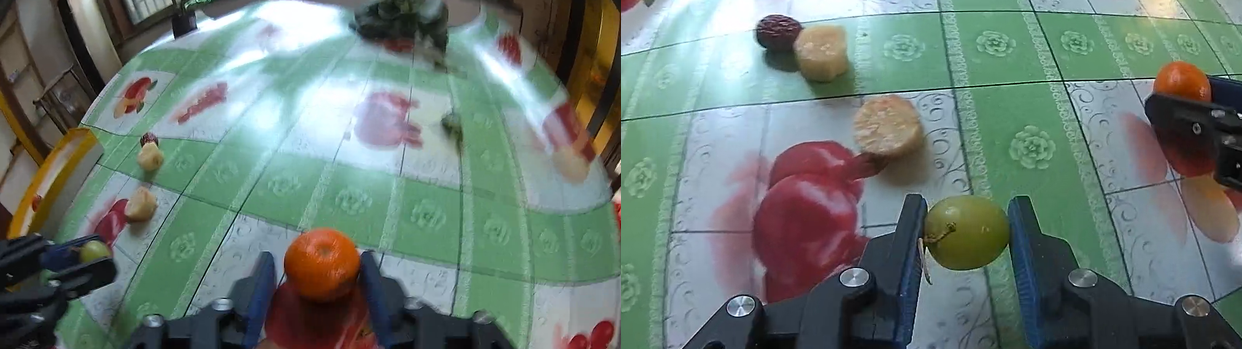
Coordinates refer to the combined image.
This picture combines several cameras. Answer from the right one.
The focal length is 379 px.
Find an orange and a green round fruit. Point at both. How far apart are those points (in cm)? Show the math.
Orange: pixel (1182, 82), depth ≈ 18.0 cm
Green round fruit: pixel (966, 233), depth ≈ 10.6 cm
Gap in the image plane ≈ 12.8 cm
Depth gap = 18.0 - 10.6 = 7.4 cm
Total distance = √(gap in the image plane² + depth gap²) = √(12.8² + 7.4²) = 14.8 cm
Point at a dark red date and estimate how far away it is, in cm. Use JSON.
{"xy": [778, 32], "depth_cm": 18.1}
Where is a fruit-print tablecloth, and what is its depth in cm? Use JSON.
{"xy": [1031, 61], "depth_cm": 20.8}
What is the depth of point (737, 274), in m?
0.125
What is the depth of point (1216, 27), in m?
0.262
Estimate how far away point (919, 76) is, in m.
0.192
